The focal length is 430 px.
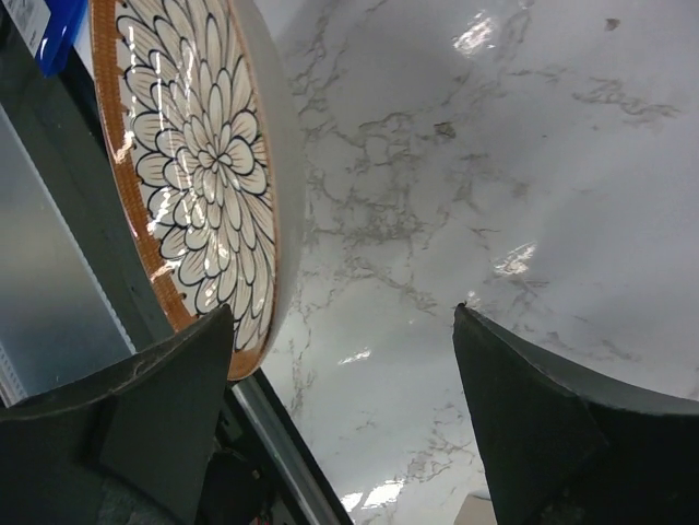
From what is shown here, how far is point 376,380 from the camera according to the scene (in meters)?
0.287

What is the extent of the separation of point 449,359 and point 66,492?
0.215 metres

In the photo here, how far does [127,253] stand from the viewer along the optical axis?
410mm

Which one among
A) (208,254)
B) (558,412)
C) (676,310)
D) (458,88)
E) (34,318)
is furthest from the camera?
(34,318)

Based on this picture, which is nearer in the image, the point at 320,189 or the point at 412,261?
the point at 412,261

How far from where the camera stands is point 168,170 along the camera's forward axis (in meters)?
0.245

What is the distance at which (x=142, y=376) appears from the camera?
8.9 cm

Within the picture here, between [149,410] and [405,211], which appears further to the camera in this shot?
[405,211]

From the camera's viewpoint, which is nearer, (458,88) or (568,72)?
(568,72)

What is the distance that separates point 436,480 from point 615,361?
0.459 ft

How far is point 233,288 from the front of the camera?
22.5cm

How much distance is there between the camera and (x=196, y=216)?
24.4 centimetres

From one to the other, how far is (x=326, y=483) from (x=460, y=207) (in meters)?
0.246

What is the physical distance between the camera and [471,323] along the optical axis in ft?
0.436

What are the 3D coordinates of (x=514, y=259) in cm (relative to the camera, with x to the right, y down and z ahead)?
(8.7, -0.2, 22.1)

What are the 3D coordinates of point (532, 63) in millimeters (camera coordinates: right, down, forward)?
(86, -93, 197)

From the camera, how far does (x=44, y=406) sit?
7.1 centimetres

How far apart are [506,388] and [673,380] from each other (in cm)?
14.5

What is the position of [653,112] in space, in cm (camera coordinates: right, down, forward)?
(12.8, -6.3, 17.7)

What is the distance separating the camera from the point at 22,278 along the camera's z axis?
0.566 meters

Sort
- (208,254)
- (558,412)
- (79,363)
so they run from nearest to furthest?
(558,412) → (208,254) → (79,363)

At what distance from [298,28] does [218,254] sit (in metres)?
0.146

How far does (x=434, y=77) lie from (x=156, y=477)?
0.213m
